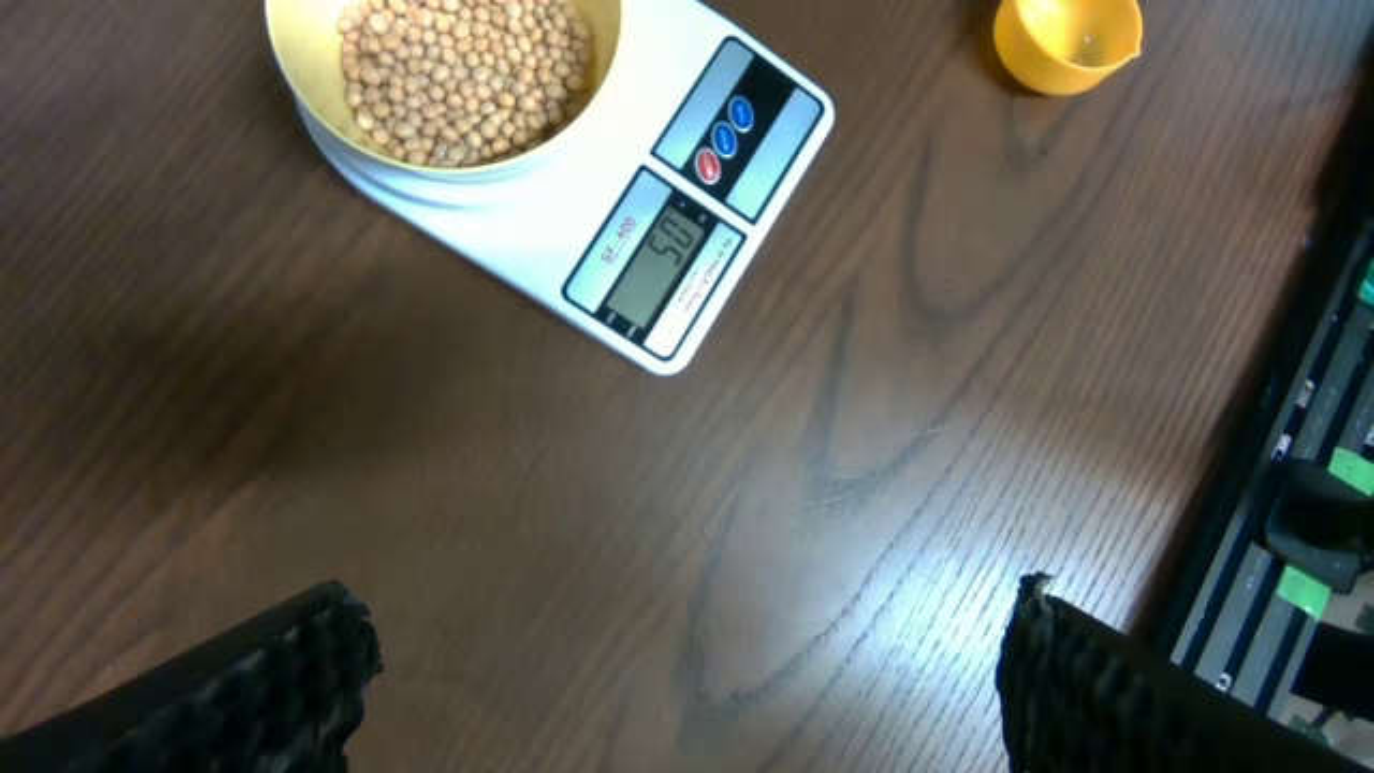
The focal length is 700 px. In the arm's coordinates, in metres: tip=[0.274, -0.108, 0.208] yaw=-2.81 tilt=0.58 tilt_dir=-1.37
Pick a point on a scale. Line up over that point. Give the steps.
Scale: at (617, 226)
Spot straight below the gripper: (645, 521)
Error right in the picture ≈ -0.016 m
Error up in the picture ≈ 0.126 m
Picture right, in the arm's axes = (cos(yaw), sin(yaw)) = (cos(-2.81), sin(-2.81)) = (-0.946, -0.326)
Picture up, in the arm's axes = (-sin(yaw), cos(yaw)) = (0.326, -0.946)
Move = error right × picture right + error up × picture up = -0.016 × (-0.946, -0.326) + 0.126 × (0.326, -0.946) = (0.056, -0.114) m
Goal = tip + move = (0.274, -0.108) + (0.056, -0.114) = (0.330, -0.222) m
Distance to move = √(0.056² + (-0.114)²) = 0.127 m
Lined up already (within 0.02 m)? 0.127 ≥ 0.02, so no
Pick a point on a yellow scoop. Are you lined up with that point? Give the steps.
Yellow scoop: at (1065, 41)
Spot straight below the gripper: (645, 521)
Error right in the picture ≈ 0.199 m
Error up in the picture ≈ 0.232 m
Picture right, in the arm's axes = (cos(yaw), sin(yaw)) = (cos(-2.81), sin(-2.81)) = (-0.946, -0.326)
Picture up, in the arm's axes = (-sin(yaw), cos(yaw)) = (0.326, -0.946)
Move = error right × picture right + error up × picture up = 0.199 × (-0.946, -0.326) + 0.232 × (0.326, -0.946) = (-0.113, -0.284) m
Goal = tip + move = (0.274, -0.108) + (-0.113, -0.284) = (0.161, -0.392) m
Distance to move = √((-0.113)² + (-0.284)²) = 0.306 m
Lined up (within 0.02 m)? 0.306 ≥ 0.02, so no
